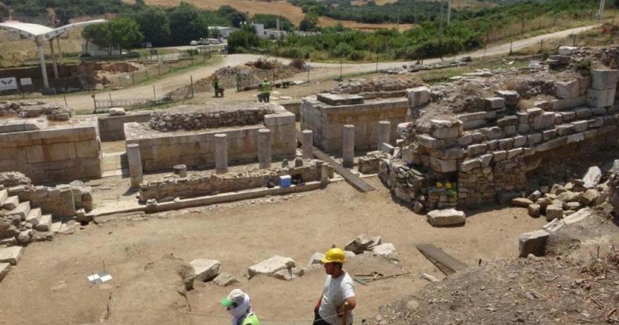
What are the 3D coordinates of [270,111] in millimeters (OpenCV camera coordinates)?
(-1424, -1862, 17618)

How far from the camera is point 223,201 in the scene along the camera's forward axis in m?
13.2

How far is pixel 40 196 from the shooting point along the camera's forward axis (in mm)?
11951

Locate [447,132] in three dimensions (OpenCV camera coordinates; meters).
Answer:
(3.37, -0.73, 11.83)

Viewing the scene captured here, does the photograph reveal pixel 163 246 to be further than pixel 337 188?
No

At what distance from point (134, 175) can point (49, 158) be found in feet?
10.1

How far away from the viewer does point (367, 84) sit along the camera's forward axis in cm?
1952

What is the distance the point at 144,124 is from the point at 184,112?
1.60m

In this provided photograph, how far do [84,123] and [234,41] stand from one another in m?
38.7

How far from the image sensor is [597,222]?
28.6ft

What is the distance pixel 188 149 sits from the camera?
1606 cm

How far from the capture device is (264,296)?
8.10m

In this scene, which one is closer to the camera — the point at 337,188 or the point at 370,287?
the point at 370,287

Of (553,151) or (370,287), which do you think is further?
(553,151)

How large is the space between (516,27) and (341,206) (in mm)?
35340

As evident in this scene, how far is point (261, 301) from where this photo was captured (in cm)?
795

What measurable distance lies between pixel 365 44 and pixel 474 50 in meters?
11.2

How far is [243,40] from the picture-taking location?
53.0 metres

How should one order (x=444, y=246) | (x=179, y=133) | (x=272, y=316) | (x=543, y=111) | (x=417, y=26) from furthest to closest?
1. (x=417, y=26)
2. (x=179, y=133)
3. (x=543, y=111)
4. (x=444, y=246)
5. (x=272, y=316)

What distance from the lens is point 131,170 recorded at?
1400cm

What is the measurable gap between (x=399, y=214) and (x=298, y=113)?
11.4 meters

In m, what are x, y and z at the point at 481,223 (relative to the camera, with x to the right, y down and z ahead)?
(4.02, 1.42, 11.27)

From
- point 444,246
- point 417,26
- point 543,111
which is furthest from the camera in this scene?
point 417,26
